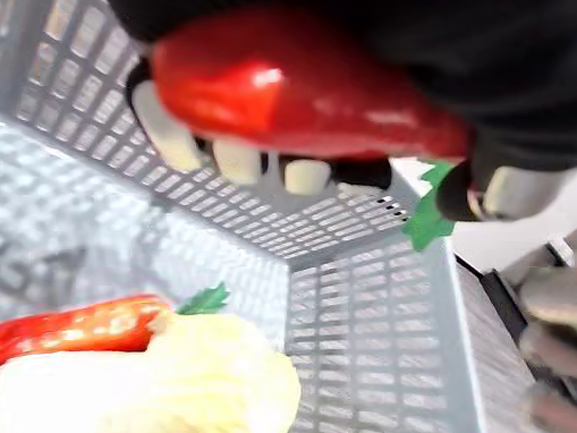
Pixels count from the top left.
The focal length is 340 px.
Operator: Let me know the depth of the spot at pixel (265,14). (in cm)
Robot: 6.5
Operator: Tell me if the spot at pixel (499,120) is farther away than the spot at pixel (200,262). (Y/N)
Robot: N
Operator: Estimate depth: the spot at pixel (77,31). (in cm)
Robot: 19.2
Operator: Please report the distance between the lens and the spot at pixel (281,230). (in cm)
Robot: 33.1
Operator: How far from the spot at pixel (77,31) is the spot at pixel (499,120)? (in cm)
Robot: 22.0
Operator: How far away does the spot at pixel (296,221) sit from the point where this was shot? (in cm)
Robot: 31.7
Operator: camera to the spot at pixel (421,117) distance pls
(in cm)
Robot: 7.5
